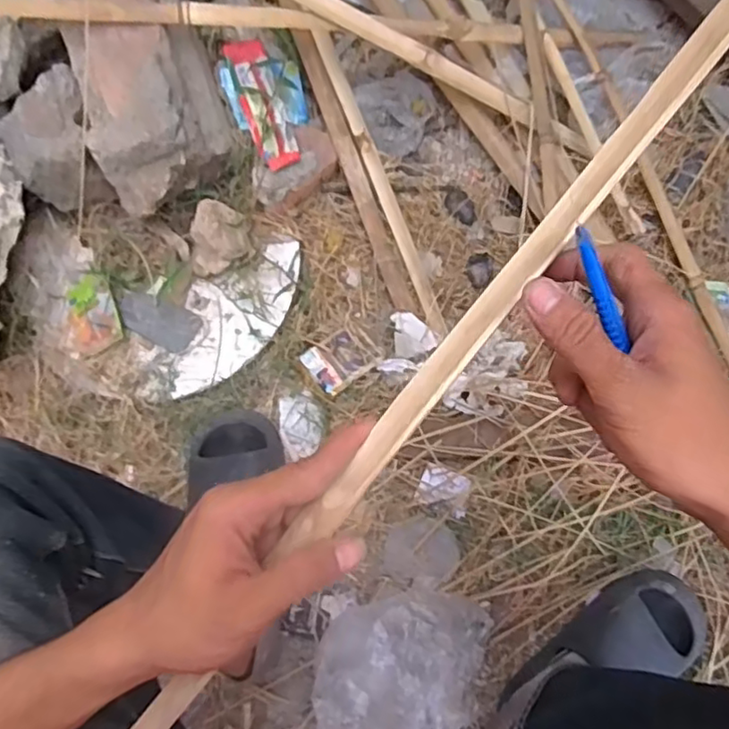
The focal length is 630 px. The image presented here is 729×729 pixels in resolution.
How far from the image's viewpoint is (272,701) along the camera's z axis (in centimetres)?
77.0

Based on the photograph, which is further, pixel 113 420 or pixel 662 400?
pixel 113 420

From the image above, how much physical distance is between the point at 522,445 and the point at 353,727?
379mm

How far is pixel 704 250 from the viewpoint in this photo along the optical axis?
0.832 meters

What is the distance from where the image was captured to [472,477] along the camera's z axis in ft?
2.576

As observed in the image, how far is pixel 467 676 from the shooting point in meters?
0.707

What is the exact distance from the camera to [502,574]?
2.471 feet

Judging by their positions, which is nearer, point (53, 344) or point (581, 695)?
point (581, 695)

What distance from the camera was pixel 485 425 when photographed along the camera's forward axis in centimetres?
78.4

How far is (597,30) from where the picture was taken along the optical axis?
2.857ft

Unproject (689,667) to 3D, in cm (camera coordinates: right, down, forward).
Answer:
(37.8, 35.3, 67.7)

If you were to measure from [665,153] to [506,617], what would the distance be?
0.669m

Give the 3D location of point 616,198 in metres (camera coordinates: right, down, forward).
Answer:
(0.329, -0.212, 0.796)

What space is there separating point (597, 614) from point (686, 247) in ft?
1.605

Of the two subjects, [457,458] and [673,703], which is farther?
[457,458]

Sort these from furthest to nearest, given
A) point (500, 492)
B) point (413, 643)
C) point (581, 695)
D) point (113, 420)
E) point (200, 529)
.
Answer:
point (113, 420) > point (500, 492) > point (413, 643) > point (581, 695) > point (200, 529)

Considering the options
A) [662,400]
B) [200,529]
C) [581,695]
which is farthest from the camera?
[581,695]

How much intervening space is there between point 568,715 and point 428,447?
1.127 ft

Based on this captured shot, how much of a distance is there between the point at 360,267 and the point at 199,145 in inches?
9.83

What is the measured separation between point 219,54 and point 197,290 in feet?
1.090

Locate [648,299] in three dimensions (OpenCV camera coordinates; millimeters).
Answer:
(134, -30, 284)

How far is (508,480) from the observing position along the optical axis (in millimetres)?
763

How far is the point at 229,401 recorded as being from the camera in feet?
2.802
